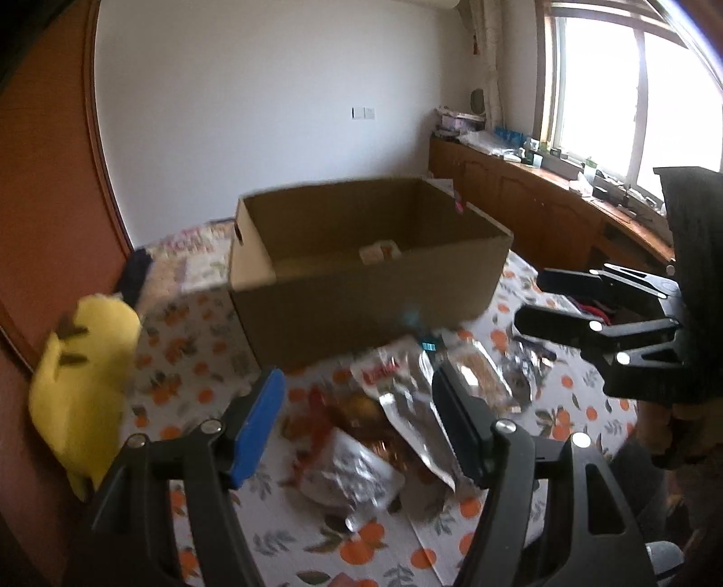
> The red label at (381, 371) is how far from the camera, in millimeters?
248
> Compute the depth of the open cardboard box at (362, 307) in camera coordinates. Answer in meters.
0.263
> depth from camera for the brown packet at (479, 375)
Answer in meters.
0.262
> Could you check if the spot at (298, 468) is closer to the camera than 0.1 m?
no
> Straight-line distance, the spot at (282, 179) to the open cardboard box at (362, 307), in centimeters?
187.8
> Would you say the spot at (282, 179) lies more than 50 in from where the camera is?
yes
